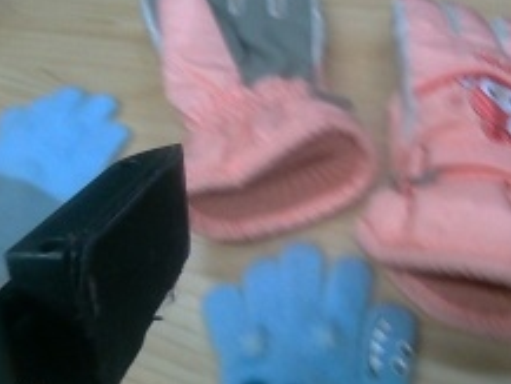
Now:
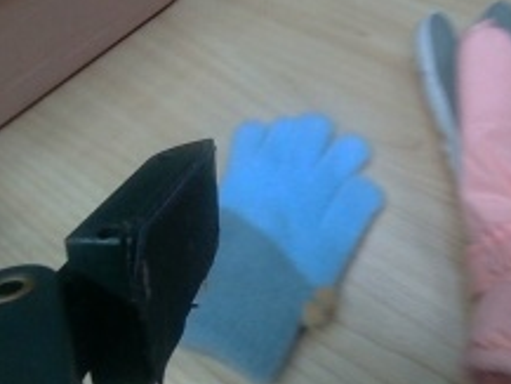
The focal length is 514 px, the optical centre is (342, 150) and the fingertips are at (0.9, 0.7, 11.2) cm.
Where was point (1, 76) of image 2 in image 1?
out of view
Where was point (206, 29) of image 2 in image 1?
out of view
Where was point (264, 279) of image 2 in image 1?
[23, 212]
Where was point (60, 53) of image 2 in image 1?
out of view
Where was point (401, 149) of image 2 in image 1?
[146, 96]
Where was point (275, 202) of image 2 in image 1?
[32, 157]
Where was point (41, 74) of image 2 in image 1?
out of view
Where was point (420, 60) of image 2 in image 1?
[146, 22]
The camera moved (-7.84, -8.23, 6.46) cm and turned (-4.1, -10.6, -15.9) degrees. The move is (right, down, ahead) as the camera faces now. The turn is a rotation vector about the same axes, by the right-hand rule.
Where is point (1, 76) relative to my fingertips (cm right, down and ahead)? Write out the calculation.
Match in image 1: out of view, so can't triangulate
Depth by eye ≈ 27.9 cm
Right of the camera ≈ -18.8 cm
Down from the camera ≈ -4.0 cm
From the fingertips = (right, down, depth) - fingertips = (-18.8, -4.0, 27.9) - (0.9, 0.7, 11.2) = (-19.7, -4.7, 16.7) cm
Is that point where the fingertips would close? no
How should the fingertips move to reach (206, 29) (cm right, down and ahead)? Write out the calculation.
Match in image 1: out of view, so can't triangulate
Depth by eye ≈ 34.3 cm
Right of the camera = (x - centre x) · depth / focal length = (206 - 342) · 34.3 / 514 = -9.1 cm
Down from the camera = (y - centre y) · depth / focal length = (29 - 150) · 34.3 / 514 = -8.1 cm
From the fingertips = (right, down, depth) - fingertips = (-9.1, -8.1, 34.3) - (0.9, 0.7, 11.2) = (-10.0, -8.8, 23.1) cm
Is that point where the fingertips would close? no
